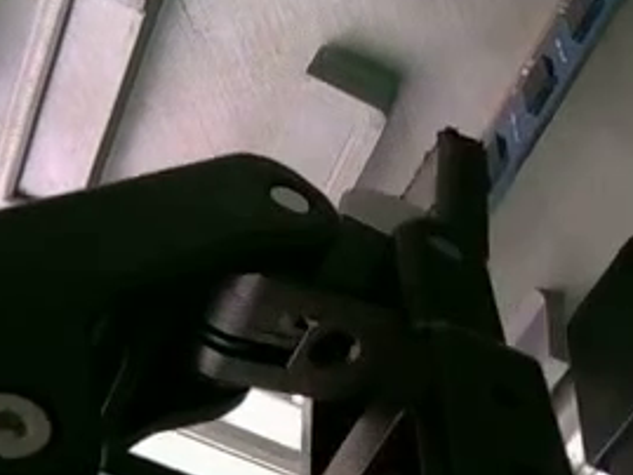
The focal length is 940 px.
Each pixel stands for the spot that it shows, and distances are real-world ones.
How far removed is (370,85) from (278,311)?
0.286 ft

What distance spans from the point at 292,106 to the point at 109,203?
0.084 meters

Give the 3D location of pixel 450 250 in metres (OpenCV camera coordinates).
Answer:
(0.017, 0.002, 0.119)

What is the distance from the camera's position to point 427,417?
0.090 meters

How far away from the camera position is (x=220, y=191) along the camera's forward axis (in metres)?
0.110

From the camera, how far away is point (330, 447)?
110 millimetres

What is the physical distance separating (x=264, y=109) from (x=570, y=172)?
0.063 m

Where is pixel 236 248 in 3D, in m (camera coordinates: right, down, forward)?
(-0.008, 0.001, 0.103)

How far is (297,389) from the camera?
0.366 feet

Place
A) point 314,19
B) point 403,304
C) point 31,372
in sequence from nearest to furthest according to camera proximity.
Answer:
point 31,372 → point 403,304 → point 314,19

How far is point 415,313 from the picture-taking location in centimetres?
10.6

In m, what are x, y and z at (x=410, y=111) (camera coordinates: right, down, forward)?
(0.019, -0.025, 0.187)

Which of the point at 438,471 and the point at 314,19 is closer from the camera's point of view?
the point at 438,471

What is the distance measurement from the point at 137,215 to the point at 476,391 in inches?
1.56

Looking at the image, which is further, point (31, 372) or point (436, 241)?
point (436, 241)

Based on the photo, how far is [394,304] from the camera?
0.357 ft

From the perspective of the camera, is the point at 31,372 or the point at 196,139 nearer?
the point at 31,372

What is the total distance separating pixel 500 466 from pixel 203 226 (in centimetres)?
4.2

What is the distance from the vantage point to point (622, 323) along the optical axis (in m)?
0.142

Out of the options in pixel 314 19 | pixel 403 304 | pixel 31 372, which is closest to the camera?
pixel 31 372

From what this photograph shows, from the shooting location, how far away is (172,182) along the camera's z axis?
0.109 m

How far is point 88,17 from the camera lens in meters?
0.180

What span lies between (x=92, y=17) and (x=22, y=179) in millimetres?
39
